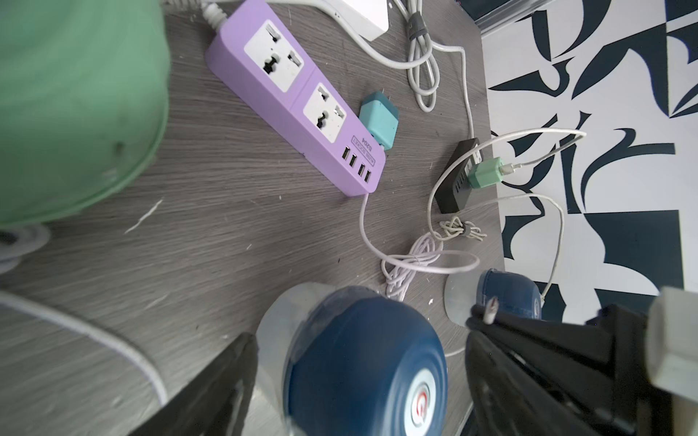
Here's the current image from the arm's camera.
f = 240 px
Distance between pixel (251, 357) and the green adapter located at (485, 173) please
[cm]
39.4

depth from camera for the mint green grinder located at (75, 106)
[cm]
5.0

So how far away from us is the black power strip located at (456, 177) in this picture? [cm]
37.8

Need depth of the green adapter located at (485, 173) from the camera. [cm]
38.4

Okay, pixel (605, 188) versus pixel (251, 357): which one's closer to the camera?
pixel (251, 357)

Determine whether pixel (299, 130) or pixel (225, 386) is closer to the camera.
pixel (225, 386)

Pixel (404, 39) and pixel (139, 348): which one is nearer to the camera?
pixel (139, 348)

